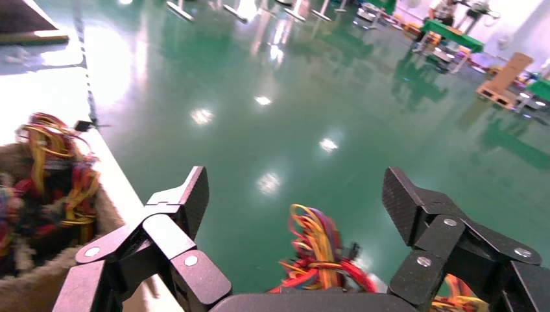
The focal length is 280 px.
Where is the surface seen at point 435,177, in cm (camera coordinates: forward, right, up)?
(218.8, 123.3, -14.4)

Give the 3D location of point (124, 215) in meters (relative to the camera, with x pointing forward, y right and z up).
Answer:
(0.642, -0.347, -0.128)

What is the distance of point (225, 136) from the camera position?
73.66 inches

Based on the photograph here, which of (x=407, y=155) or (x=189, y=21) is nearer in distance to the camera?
(x=407, y=155)

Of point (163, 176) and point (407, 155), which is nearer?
point (163, 176)

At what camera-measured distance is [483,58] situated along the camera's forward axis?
4655 millimetres

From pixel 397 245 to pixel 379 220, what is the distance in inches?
6.84

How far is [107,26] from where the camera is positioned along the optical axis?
8.232ft

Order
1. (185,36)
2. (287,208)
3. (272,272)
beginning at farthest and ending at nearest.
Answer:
(185,36) → (287,208) → (272,272)

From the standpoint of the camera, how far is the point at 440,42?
4825mm

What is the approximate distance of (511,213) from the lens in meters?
2.11

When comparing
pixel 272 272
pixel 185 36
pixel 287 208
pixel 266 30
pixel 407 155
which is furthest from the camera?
pixel 266 30

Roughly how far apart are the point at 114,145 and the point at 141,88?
24.51 inches

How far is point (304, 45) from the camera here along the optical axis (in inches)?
143.43

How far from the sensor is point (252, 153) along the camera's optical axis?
1814 millimetres

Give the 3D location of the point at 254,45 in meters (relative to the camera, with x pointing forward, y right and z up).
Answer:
(3.188, -0.252, 1.278)

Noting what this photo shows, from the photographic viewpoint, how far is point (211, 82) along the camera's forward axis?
2.35m

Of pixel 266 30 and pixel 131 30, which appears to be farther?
pixel 266 30

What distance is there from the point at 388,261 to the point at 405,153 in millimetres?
1170

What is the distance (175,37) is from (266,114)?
136.5cm

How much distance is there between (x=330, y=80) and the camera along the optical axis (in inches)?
120.87

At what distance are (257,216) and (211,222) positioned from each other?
0.787 ft

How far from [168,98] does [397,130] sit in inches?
78.62
